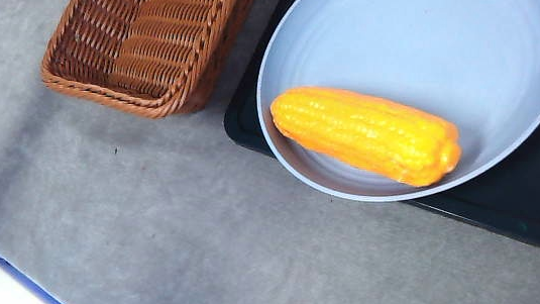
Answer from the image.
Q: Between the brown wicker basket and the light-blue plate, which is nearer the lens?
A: the light-blue plate
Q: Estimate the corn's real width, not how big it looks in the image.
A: 4.6 cm
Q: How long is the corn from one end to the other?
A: 13.2 cm
